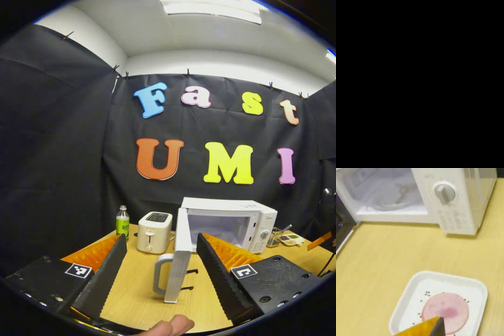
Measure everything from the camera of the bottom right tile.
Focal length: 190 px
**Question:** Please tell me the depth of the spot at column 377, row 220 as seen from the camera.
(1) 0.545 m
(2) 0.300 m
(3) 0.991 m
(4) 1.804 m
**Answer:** 1

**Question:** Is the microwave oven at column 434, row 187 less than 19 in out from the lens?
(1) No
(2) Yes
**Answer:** 2

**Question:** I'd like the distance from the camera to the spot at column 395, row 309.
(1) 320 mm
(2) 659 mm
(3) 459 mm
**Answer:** 1

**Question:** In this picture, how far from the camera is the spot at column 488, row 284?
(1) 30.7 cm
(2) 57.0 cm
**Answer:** 1

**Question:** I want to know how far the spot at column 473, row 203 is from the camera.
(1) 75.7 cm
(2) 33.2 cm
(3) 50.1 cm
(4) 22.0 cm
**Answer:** 2

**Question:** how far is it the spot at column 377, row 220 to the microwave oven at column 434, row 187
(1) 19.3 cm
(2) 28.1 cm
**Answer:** 2

